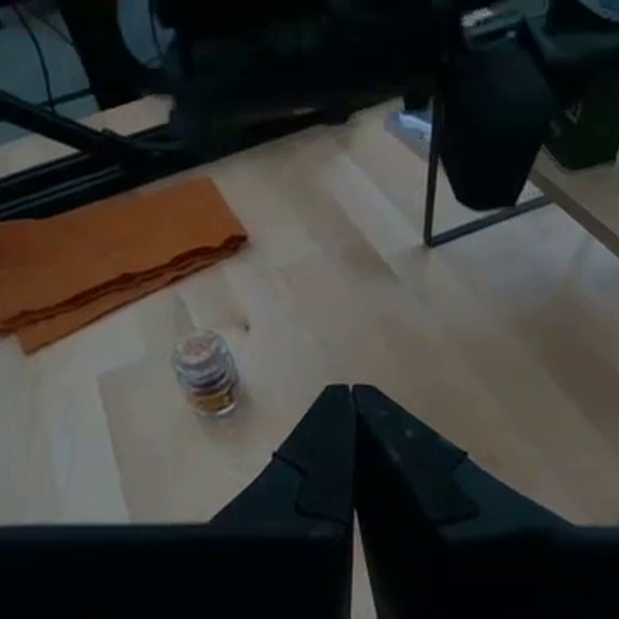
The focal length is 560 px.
Size comparison in the real world: which is bigger, the small jar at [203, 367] or the orange cloth at [81, 260]?
1. the orange cloth
2. the small jar
1
In terms of the image's left and right, which way does the small jar go to reach the orange cloth at [81, 260]?
1. right
2. left
2
Image-space vertical direction needed to move the orange cloth at [81, 260] onto the small jar: up or down?
1. up
2. down
2
